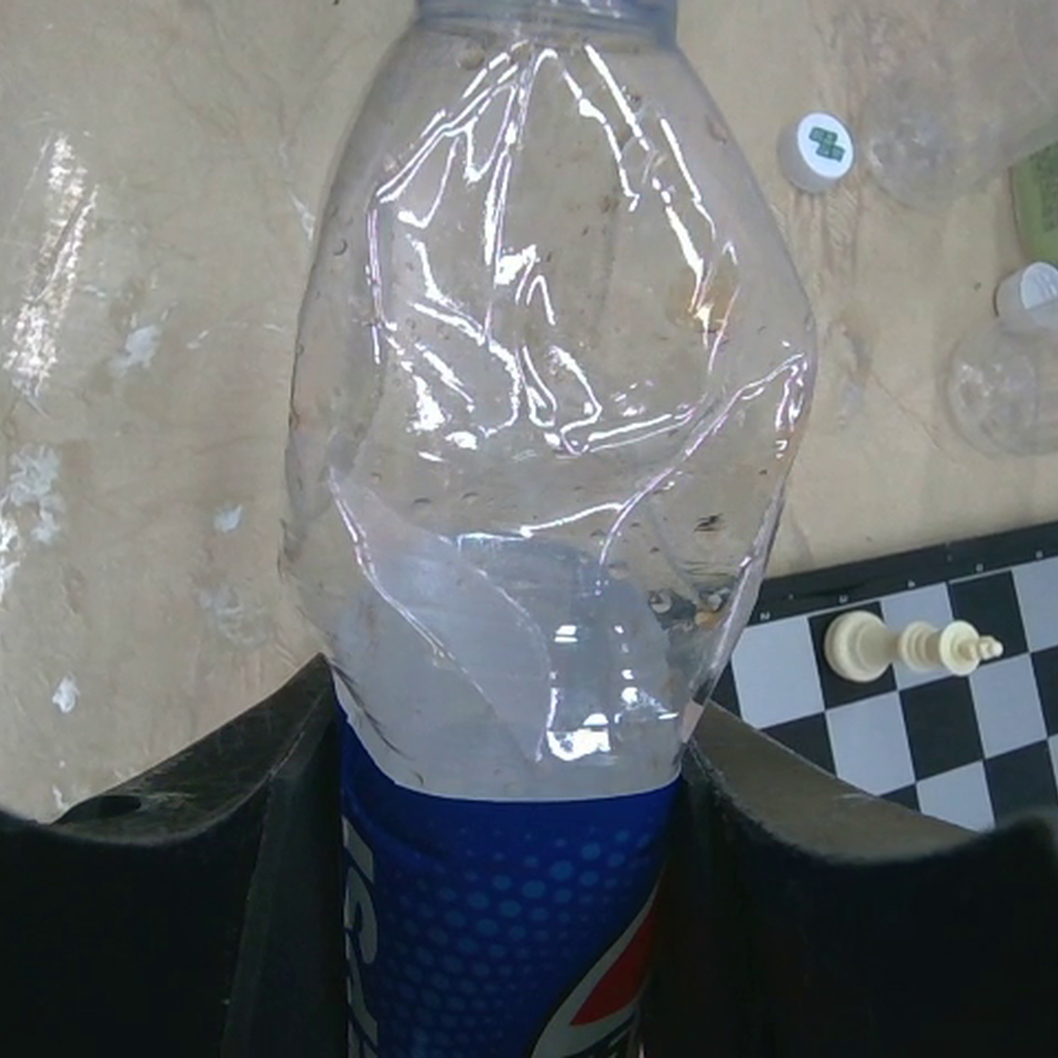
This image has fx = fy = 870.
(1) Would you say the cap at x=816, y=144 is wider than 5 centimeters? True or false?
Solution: False.
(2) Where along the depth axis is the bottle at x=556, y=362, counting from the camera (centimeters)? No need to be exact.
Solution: Roughly 7 centimeters.
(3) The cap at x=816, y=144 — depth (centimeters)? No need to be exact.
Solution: Roughly 36 centimeters.
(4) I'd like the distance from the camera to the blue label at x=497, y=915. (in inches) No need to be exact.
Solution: Roughly 3 inches.
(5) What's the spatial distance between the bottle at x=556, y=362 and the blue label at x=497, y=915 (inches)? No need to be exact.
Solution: Roughly 2 inches.
